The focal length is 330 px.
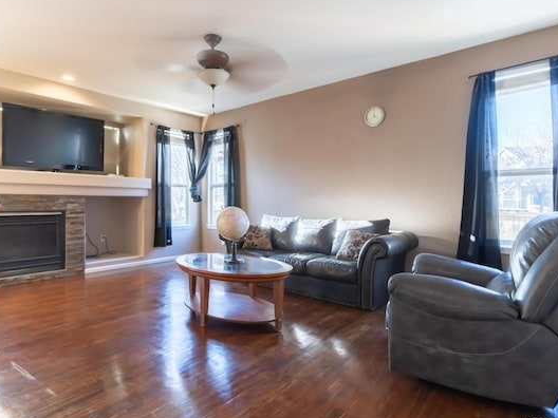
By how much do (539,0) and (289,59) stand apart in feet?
7.23

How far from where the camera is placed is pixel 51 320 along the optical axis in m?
2.83

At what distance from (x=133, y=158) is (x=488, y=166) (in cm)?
505

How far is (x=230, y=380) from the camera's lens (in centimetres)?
198

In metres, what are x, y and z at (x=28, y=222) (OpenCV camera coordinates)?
(-3.40, 0.18, 4.21)

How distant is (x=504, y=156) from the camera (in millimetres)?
3427

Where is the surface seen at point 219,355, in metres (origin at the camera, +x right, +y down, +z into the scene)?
(-0.43, 1.04, 2.31)

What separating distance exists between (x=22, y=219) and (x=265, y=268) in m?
3.56

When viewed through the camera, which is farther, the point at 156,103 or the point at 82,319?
the point at 156,103

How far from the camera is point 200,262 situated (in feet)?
10.1

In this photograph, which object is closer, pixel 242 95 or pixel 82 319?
pixel 82 319

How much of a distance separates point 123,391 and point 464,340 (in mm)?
1920

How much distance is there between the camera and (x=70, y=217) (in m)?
4.58

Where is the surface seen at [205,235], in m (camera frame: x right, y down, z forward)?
(-1.45, 0.52, 6.30)

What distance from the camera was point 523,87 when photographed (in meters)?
3.32

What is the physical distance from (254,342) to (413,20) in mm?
3089

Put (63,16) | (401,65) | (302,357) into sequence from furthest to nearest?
(401,65)
(63,16)
(302,357)

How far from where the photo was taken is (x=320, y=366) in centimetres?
220

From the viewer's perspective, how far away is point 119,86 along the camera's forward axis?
4.53 m

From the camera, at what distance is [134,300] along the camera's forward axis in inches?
137

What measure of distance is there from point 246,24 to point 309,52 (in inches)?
34.7

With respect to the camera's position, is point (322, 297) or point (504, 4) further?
point (322, 297)

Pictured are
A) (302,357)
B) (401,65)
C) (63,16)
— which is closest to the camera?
(302,357)
